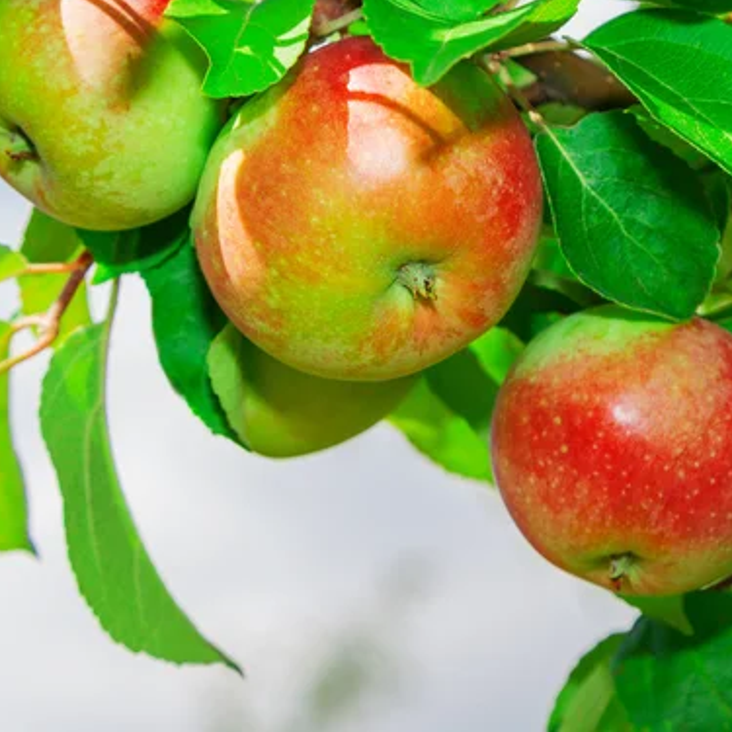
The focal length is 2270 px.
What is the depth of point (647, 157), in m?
0.473
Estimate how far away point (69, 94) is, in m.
0.472
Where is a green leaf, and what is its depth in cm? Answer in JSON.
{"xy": [108, 512], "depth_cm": 55.5}
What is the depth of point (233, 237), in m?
0.454
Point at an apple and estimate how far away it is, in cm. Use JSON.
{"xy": [369, 213], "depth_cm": 44.6}
